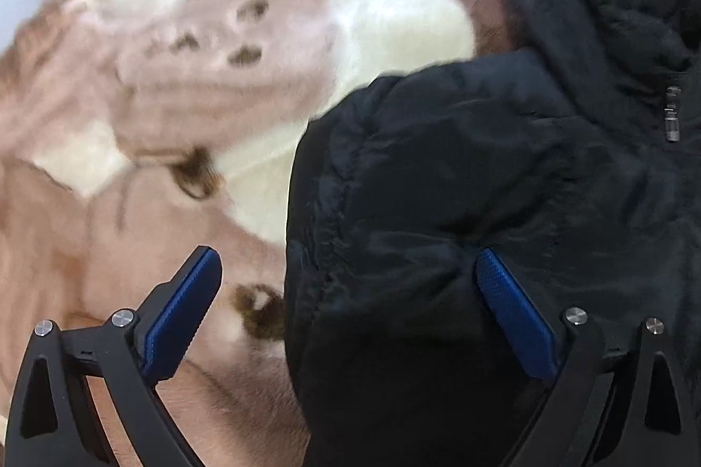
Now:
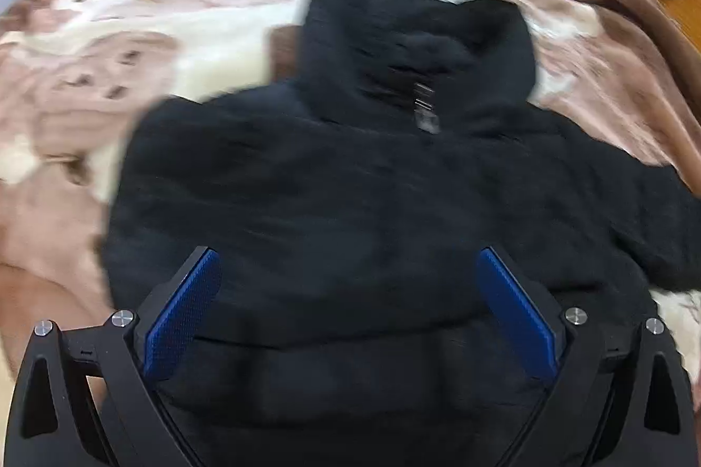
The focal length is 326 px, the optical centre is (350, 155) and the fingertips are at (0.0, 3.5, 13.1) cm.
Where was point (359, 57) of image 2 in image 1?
[603, 37]
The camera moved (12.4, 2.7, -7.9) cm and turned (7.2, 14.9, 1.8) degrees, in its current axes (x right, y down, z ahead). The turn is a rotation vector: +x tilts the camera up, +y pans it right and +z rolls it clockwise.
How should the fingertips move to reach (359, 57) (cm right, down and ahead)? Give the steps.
Same point in image 1: (603, 37)
Lens distortion: too large to triangulate
Depth by eye ≈ 30.5 cm
Right of the camera ≈ 0.9 cm
Down from the camera ≈ -9.5 cm
Offset = (right, down, depth) - fingertips = (0.9, -9.5, 30.5) - (0.0, 3.5, 13.1) = (0.9, -13.0, 17.4) cm
If I closed now, would that point be between the fingertips? no
